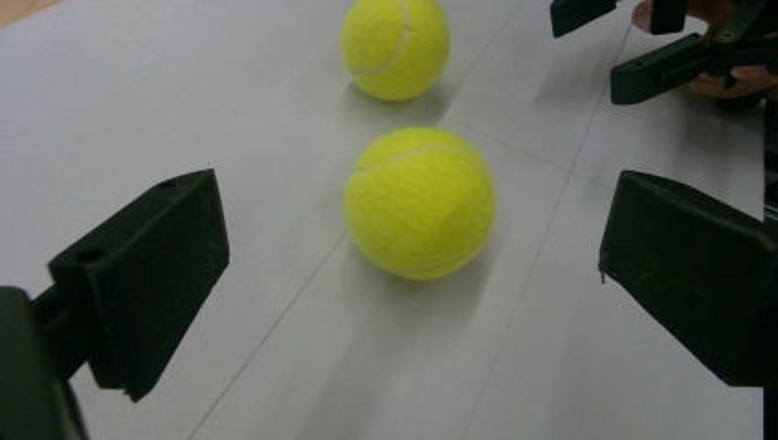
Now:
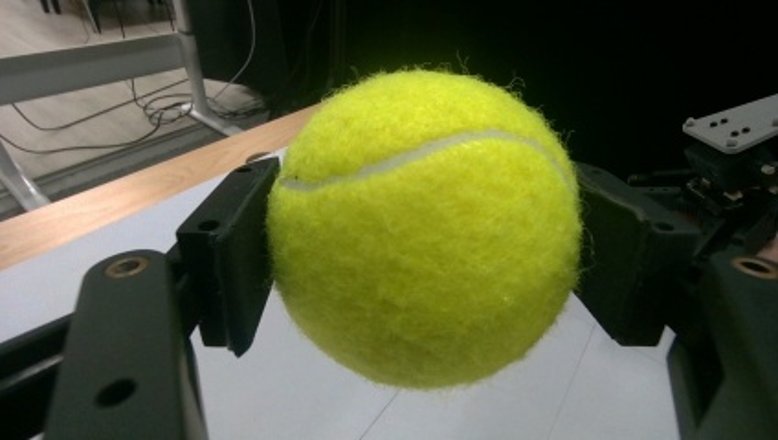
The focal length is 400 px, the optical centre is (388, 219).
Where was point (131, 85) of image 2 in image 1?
out of view
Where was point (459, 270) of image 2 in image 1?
moved
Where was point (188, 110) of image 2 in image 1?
out of view
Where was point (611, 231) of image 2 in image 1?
on the gripper
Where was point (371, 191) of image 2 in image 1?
moved
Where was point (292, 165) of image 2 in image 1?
moved
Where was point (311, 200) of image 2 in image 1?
moved
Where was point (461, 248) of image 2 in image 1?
moved
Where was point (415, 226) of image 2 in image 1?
moved
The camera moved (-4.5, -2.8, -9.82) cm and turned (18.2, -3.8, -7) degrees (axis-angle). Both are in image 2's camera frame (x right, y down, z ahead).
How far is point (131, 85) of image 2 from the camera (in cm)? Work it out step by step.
In image 1: out of view, so can't triangulate
Depth ≈ 222.5 cm
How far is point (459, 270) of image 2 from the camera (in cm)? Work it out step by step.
In image 1: it moved, so can't triangulate
Depth ≈ 7.2 cm
